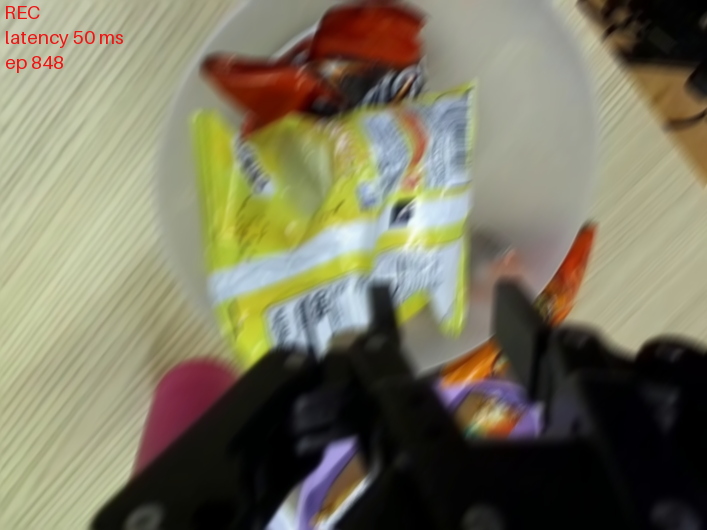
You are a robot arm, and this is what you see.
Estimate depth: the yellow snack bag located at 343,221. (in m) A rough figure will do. 0.21 metres
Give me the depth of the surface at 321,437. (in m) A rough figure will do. 0.12 metres
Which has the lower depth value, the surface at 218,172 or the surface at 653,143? the surface at 218,172
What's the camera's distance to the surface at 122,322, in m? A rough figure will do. 0.32 metres
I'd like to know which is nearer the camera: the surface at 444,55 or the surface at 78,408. the surface at 444,55
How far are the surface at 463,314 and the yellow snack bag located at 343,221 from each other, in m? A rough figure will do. 0.10 metres
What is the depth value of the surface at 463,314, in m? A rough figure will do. 0.28 metres
